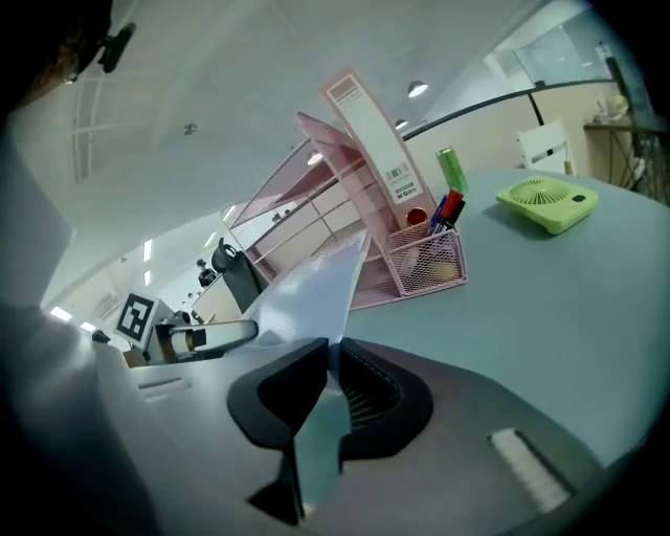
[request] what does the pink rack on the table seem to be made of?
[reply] metal
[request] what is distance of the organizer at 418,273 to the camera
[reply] Estimated at 0.192 m.
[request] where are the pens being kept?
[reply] in the pink mesh holder
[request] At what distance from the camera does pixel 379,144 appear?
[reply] Depth: 0.174 m.
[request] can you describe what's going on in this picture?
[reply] a gripper with black fingertips is holding a thin, pale sheet near a pink desk rack on a bluish table. a tall binder stands in the rack, and a green can and a green fan-like gadget sit further back. behind it all is a bright indoor space with ceiling lights, a white chair and another gripper-like device with a black and white marker on the left.
